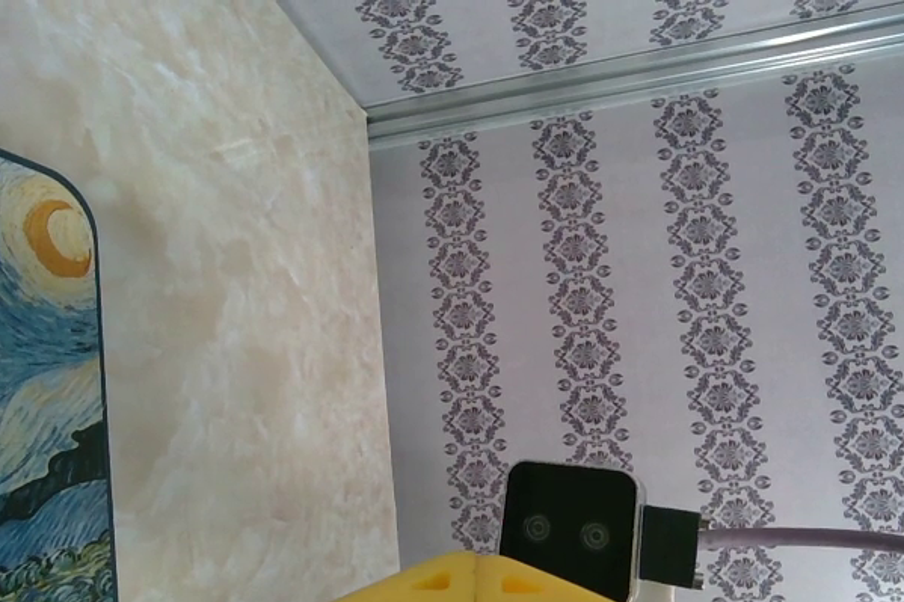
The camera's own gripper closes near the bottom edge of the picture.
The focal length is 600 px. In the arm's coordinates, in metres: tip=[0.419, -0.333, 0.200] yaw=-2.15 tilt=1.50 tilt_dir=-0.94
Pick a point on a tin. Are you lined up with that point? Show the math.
Tin: pixel (43, 453)
Going straight down, the gripper lands: left of the image
Offset right in the image ≈ 0.004 m
Offset up in the image ≈ 0.040 m
Image right, in the arm's axes = (cos(yaw), sin(yaw)) = (cos(-2.15), sin(-2.15)) = (-0.547, -0.837)
Image up, in the arm's axes = (-sin(yaw), cos(yaw)) = (0.837, -0.547)
Move = offset right · image right + offset up · image up = 0.004 · (-0.547, -0.837) + 0.040 · (0.837, -0.547) = (0.031, -0.025) m
New position = tip + move = (0.419, -0.333) + (0.031, -0.025) = (0.450, -0.358) m
Length of the move = √(0.031² + (-0.025)²) = 0.040 m
Lined up (within 0.02 m)? 0.040 ≥ 0.02, so no
